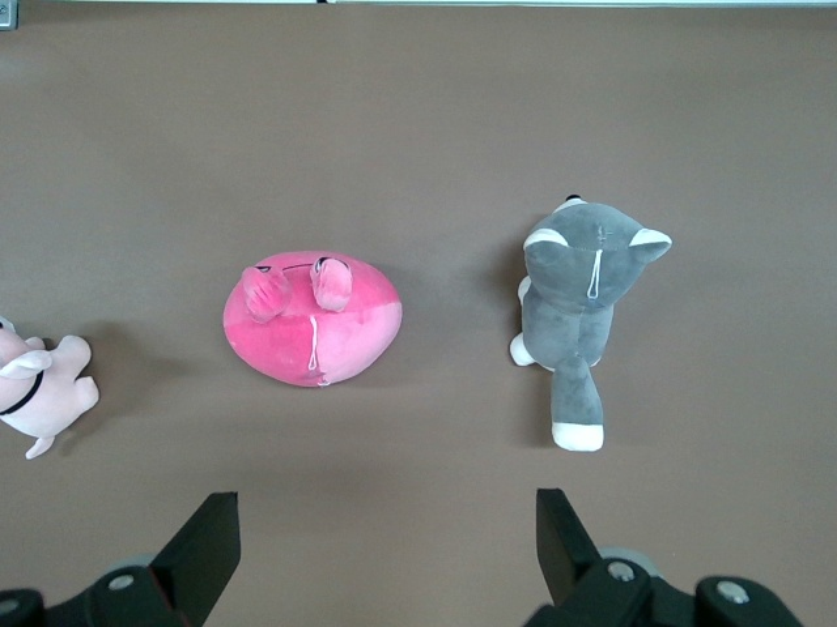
Does the pink toy at <311, 316> lie left or right of the jaws?
Options: right | left
left
Determine the axial distance between the fingertips and the pink toy at <311, 316>.
Options: 323 millimetres | 458 millimetres
323 millimetres
